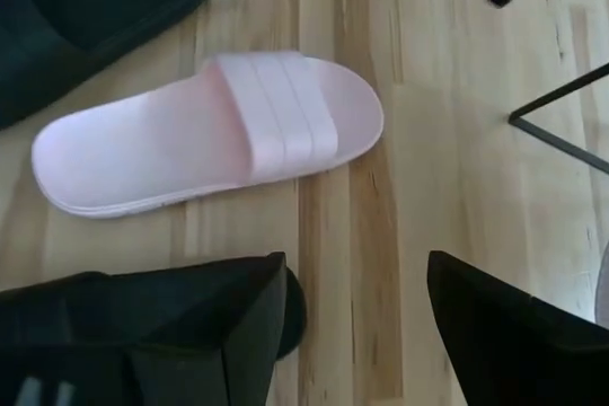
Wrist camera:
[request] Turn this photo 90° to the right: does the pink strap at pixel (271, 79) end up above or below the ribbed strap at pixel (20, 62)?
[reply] below
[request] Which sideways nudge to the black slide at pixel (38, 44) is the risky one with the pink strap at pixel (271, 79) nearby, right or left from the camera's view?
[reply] right
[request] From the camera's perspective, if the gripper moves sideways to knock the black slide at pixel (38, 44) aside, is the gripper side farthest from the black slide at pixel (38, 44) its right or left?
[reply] right
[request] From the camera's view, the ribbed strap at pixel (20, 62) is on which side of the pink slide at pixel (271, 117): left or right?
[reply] left
